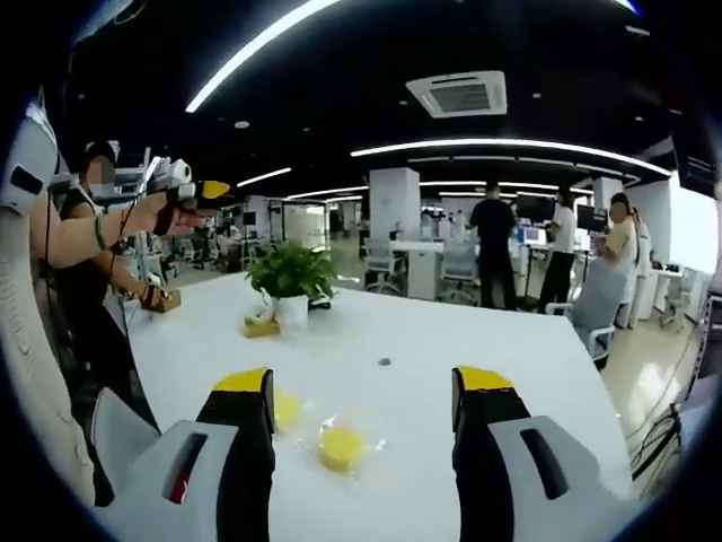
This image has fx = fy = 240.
Distance of the spot at pixel column 309, row 217 from the lens (meters)?
approximately 5.91 m
Given 0.7 m, is the spot at pixel column 314, row 313 nearer the camera than that?
no
Estimate depth: the spot at pixel column 245, row 219. I need it in meters.
approximately 5.56 m
Depth estimate for the spot at pixel column 341, row 209, please. I need it in meters.
approximately 5.93 m
What distance separates the spot at pixel column 207, row 326 from the camera (meters)?
approximately 0.86 m
So how far away from us is the spot at pixel column 420, row 104 in this picture (meters)?
approximately 2.45 m
what depth is the spot at pixel column 519, row 259 at
I need it in meters.
approximately 2.91 m
